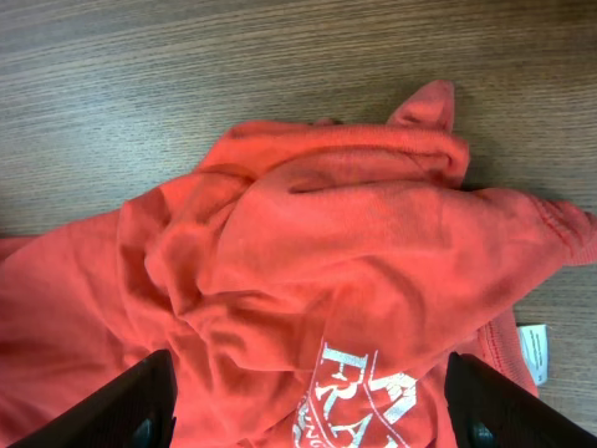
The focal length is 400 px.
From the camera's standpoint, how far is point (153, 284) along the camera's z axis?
0.258 meters

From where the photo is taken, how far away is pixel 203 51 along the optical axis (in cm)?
23.8

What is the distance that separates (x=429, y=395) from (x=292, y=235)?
0.111 metres

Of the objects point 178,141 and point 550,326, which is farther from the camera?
point 178,141

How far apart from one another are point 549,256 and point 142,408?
0.591 feet

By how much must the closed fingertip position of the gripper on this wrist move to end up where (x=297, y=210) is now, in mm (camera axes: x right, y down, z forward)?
(-5, -41, 103)

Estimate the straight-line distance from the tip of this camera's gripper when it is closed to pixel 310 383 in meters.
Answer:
0.146

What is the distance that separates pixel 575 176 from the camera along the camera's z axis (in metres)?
0.200

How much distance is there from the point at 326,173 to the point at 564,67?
0.130 m

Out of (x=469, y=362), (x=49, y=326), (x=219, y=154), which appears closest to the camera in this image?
(x=469, y=362)

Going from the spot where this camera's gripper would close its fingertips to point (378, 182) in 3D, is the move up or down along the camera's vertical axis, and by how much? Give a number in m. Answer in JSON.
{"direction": "up", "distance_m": 0.055}

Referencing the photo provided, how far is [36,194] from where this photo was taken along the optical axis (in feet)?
0.934

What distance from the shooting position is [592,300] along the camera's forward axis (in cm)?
20.9

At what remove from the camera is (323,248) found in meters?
0.199

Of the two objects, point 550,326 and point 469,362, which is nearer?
point 469,362

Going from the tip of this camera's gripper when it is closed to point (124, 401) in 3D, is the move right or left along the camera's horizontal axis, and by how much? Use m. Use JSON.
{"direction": "left", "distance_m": 0.035}

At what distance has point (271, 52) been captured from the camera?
0.749 ft

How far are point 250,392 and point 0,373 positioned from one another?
19.6 cm

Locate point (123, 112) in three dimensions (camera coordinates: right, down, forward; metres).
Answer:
(-0.109, -0.070, 0.258)

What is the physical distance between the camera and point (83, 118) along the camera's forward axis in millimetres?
265

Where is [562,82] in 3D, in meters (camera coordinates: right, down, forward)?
(0.133, -0.071, 0.195)

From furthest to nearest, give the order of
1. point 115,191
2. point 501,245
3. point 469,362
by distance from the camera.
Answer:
point 115,191, point 501,245, point 469,362

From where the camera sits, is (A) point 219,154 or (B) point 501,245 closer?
(B) point 501,245

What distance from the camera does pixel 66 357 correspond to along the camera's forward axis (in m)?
0.292

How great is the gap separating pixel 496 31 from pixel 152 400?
21.9cm

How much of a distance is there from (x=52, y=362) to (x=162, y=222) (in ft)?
0.461

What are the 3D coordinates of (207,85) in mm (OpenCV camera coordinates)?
(-54, -82, 241)
